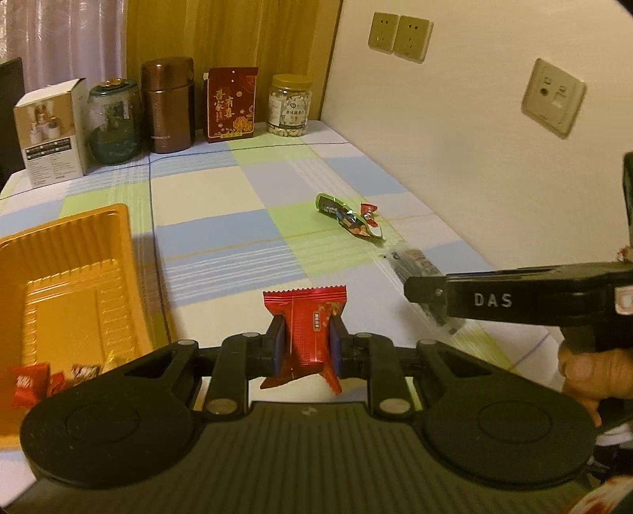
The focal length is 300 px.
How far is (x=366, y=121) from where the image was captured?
62.1 cm

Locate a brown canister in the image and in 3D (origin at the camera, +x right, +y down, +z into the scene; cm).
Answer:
[168, 105], at (-27.0, -28.4, 48.1)

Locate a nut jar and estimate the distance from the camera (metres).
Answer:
(289,105), 0.604 metres

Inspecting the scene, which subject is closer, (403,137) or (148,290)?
(148,290)

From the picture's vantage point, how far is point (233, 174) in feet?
1.663

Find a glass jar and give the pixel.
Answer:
(115, 123)

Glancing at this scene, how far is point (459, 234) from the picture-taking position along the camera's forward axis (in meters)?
0.474

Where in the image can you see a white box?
[52, 131]

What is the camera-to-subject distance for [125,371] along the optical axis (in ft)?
0.227

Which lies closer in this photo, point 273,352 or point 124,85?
point 273,352

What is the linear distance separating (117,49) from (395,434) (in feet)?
2.360

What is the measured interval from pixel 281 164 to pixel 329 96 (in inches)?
12.47

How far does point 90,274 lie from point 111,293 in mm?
50

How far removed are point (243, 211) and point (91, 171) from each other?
354mm

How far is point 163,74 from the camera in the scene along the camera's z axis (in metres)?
0.438

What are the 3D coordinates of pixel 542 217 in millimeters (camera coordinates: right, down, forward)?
(336, -48, 324)

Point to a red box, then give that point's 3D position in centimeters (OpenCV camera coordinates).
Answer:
[232, 103], at (-15.7, -30.6, 54.7)

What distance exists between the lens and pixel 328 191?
504mm

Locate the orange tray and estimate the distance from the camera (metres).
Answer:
[79,237], 0.288 metres

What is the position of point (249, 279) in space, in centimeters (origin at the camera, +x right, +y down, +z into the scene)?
(-6.8, 3.3, 34.0)

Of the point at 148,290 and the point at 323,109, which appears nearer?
the point at 148,290

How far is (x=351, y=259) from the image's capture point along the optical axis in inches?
15.36

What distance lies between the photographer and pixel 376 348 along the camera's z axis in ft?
0.299
